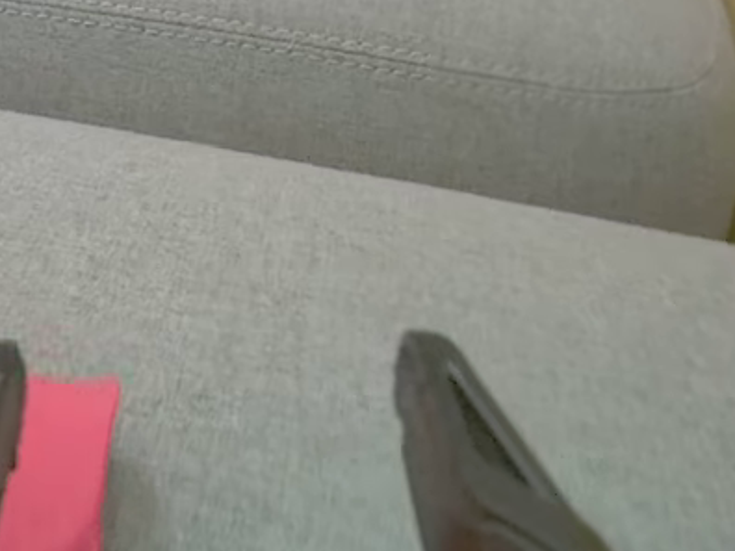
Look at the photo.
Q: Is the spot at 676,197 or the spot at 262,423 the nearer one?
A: The nearer one is the spot at 262,423.
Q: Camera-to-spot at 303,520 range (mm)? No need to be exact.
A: That's 163 mm.
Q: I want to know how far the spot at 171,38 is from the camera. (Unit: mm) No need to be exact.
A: Approximately 358 mm.
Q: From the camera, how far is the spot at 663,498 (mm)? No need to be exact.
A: Depth: 189 mm.
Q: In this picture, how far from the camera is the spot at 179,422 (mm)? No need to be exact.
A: The depth is 172 mm.
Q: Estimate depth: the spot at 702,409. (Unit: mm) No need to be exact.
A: 214 mm.
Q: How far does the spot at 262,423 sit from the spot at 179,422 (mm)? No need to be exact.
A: My estimate is 16 mm.
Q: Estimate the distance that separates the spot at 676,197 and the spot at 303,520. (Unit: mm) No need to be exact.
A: It's about 293 mm.
